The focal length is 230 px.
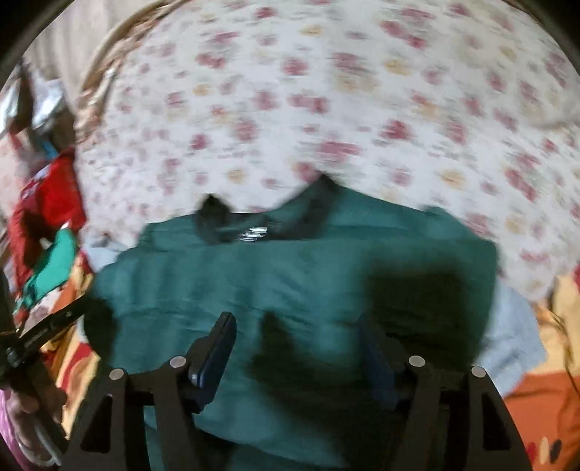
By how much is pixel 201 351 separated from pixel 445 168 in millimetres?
274

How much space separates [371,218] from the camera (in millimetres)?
207

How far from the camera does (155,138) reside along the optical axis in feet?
1.078

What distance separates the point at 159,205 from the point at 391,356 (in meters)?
0.403

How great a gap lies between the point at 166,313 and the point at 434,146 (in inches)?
13.68

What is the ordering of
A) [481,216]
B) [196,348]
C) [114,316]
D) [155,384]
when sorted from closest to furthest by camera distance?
[155,384] < [196,348] < [481,216] < [114,316]

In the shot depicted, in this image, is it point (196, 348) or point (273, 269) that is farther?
point (273, 269)

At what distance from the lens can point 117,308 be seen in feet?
0.745

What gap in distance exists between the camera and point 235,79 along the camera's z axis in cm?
24.5

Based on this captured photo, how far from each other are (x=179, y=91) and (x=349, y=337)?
15.54 inches

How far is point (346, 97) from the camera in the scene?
0.710ft

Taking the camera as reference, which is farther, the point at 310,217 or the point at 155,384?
the point at 310,217

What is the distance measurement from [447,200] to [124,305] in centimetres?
40.8

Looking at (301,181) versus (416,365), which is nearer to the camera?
(416,365)

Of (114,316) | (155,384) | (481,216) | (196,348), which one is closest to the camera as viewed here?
(155,384)

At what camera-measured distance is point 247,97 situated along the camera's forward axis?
0.250m

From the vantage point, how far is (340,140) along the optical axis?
0.769 ft

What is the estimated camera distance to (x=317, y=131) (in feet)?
0.781

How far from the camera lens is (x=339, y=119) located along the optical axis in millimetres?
227

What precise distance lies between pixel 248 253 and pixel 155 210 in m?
0.261

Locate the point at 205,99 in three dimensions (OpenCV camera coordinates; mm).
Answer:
(-120, -198, 268)

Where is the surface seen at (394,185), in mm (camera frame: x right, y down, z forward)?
(113, -57, 224)

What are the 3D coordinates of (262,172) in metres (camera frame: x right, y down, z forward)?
(-0.034, -0.078, 0.272)
